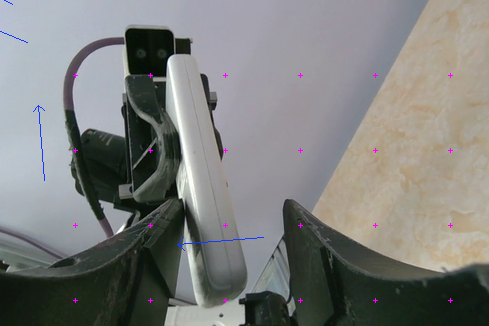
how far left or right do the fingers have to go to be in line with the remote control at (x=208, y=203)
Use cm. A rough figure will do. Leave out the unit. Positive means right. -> -1
